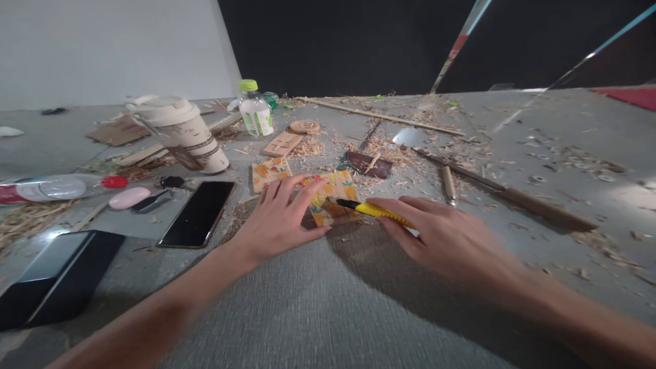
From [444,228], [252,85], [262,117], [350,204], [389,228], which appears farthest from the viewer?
[262,117]

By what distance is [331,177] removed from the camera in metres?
0.275

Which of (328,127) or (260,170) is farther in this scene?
(328,127)

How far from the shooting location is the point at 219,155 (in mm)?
318

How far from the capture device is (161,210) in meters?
0.280

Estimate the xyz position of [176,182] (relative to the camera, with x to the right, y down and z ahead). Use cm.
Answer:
(-33.4, -0.4, 32.4)

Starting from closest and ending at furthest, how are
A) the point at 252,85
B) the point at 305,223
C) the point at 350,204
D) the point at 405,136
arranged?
the point at 350,204, the point at 305,223, the point at 252,85, the point at 405,136

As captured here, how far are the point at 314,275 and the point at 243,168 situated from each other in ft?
1.024

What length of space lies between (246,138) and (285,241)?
0.408 m

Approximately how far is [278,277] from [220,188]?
0.261 m

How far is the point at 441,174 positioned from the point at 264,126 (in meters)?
0.442

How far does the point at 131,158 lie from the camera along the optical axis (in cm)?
36.5

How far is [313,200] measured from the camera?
0.263m

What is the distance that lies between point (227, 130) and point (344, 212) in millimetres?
480

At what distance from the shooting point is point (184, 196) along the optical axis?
30.2 centimetres

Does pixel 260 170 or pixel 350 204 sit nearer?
pixel 350 204

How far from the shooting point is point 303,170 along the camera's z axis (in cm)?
36.8

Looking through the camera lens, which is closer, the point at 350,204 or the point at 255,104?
the point at 350,204

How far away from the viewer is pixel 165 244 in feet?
0.772

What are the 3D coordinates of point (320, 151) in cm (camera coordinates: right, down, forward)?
(-1.9, -11.1, 41.9)

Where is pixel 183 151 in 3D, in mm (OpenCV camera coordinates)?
(-252, -76, 257)

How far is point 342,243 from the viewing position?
26.1 cm

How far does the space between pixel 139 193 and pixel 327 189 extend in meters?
0.373
